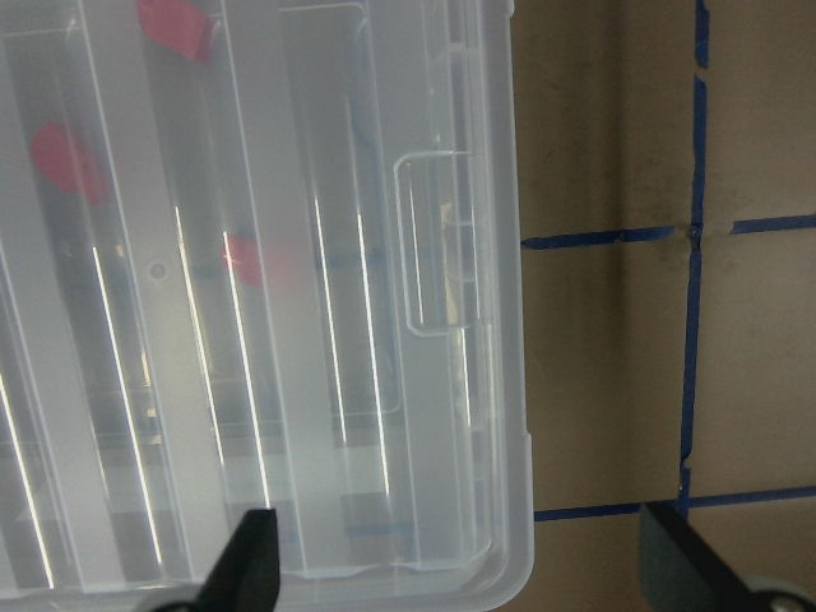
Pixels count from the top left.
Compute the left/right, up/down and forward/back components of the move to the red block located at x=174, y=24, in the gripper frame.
Left by 142 millimetres, then up by 196 millimetres, then forward by 179 millimetres
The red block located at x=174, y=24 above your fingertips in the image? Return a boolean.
True
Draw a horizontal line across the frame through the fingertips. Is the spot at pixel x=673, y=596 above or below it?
Below
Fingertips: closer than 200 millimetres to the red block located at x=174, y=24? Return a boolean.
False
